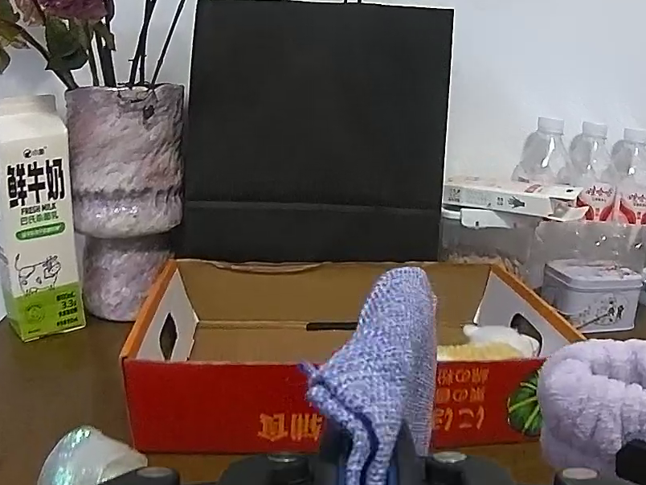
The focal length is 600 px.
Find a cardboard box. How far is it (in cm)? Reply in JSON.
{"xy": [220, 339], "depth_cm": 55.8}
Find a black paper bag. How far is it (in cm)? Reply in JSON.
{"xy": [314, 143], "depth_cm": 56.4}
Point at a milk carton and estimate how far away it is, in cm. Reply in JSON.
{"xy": [29, 172], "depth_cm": 48.7}
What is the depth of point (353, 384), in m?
0.123
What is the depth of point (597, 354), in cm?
21.7
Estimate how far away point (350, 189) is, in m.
0.579
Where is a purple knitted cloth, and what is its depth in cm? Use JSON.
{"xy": [604, 393], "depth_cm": 19.8}
